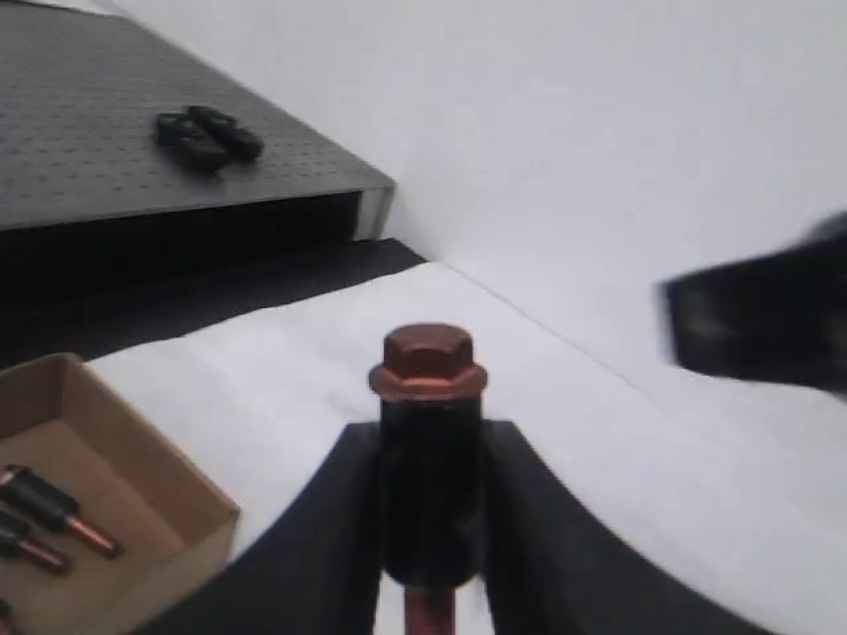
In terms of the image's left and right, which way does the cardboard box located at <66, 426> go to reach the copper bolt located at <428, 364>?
Right.
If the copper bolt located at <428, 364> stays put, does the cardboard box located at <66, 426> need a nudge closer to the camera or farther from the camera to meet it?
Closer.
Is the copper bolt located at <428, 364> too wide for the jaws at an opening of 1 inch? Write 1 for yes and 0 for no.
0
